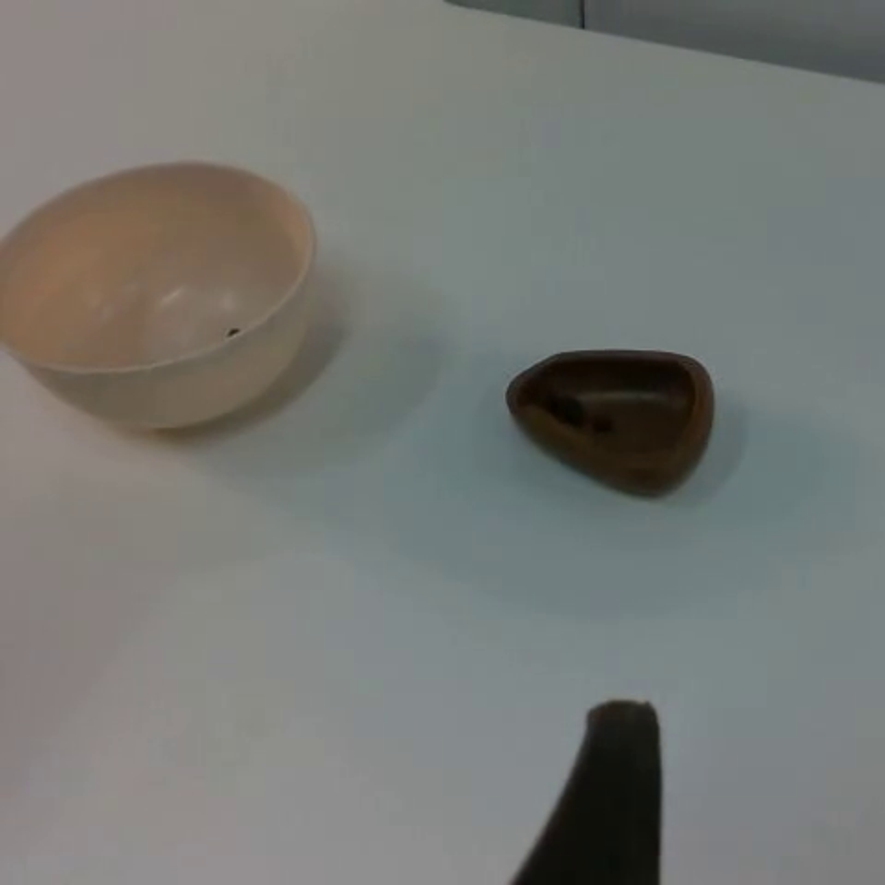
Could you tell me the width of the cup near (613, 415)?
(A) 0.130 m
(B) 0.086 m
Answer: (B)
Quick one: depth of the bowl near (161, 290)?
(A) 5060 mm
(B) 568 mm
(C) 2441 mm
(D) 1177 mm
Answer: (B)
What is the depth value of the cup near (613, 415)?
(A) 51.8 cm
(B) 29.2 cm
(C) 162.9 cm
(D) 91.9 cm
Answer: (A)
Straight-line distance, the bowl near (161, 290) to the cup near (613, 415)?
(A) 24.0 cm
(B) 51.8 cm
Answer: (A)
